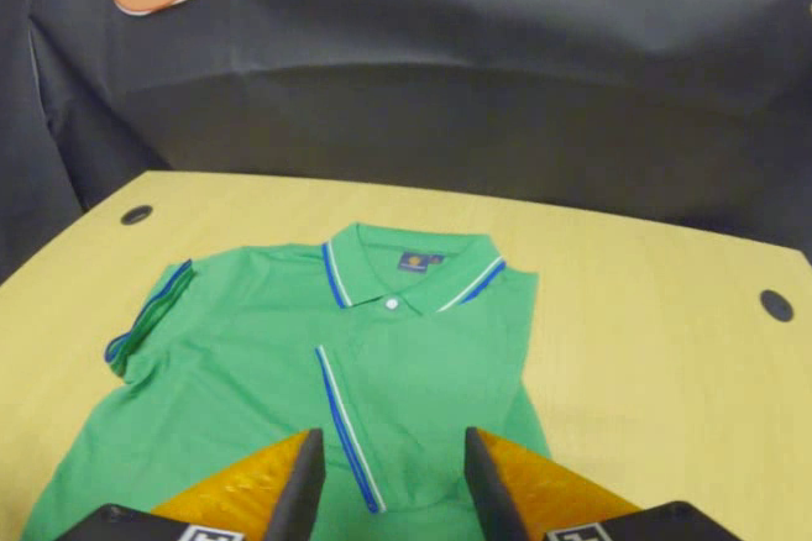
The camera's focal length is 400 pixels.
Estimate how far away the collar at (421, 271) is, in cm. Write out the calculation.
Actual size ≈ 16.4 cm
Edge pixels: (324, 263), (491, 278)
Size in pixels = √((491 − 324)² + (278 − 263)²) = 168 px
Distance from the camera = focal length × actual size ÷ size in pixels = 400 × 16.4 ÷ 168 = 39.0 cm
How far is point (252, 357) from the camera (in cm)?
30.2
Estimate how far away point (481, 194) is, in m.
0.503
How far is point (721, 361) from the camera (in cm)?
24.9
